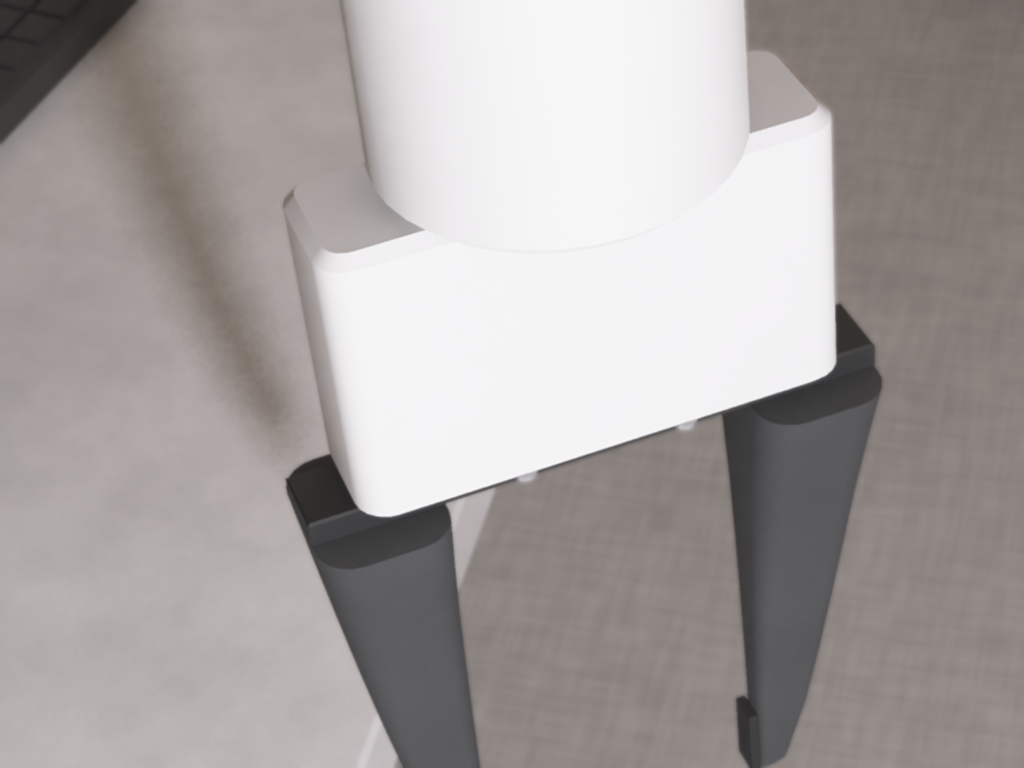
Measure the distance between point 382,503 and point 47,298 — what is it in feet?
1.62

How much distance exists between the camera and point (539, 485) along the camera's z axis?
5.686 feet

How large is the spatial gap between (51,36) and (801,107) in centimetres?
63.9

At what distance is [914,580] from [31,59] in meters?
0.80

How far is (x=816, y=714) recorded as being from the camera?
156.8cm

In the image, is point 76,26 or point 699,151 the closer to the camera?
point 699,151

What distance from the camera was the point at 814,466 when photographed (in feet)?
1.70

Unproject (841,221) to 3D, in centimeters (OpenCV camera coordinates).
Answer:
(25.0, -12.3, 191.5)

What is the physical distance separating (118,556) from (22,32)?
29.6 centimetres

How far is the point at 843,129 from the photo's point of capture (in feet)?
6.56

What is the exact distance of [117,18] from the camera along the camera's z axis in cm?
107.5

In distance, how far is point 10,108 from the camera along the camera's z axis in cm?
101.8

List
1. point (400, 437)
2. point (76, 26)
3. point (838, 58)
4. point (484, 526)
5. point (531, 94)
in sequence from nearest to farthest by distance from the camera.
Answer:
point (531, 94)
point (400, 437)
point (76, 26)
point (484, 526)
point (838, 58)

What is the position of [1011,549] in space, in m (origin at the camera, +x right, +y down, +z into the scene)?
(0.327, 0.108, 1.656)

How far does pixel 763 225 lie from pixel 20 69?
2.041 ft

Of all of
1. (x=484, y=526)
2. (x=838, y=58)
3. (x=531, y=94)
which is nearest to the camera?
(x=531, y=94)

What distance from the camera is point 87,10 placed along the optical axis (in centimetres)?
106.3

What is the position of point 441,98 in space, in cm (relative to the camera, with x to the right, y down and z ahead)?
(-1.2, -4.8, 42.1)

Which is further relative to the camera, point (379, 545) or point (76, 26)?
point (76, 26)

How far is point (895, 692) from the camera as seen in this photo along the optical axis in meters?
1.58

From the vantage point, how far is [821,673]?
62.65 inches

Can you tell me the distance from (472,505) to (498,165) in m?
0.45
